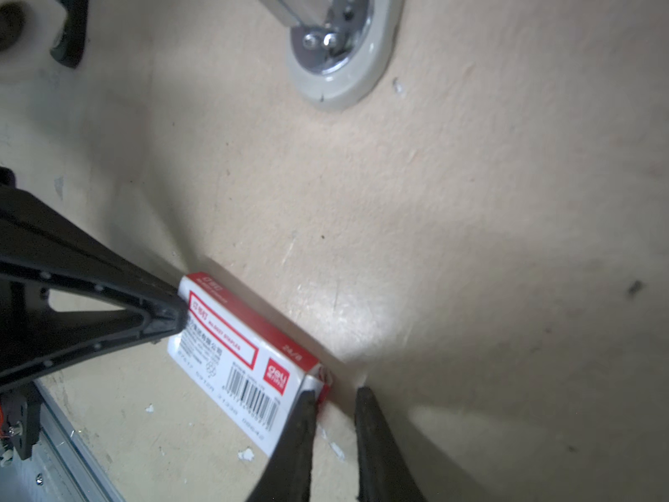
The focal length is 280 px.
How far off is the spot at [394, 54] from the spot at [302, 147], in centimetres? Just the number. 4.0
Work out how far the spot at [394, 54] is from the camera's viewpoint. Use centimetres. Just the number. 8.4
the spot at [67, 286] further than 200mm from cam No
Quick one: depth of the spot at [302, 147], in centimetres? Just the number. 10.2
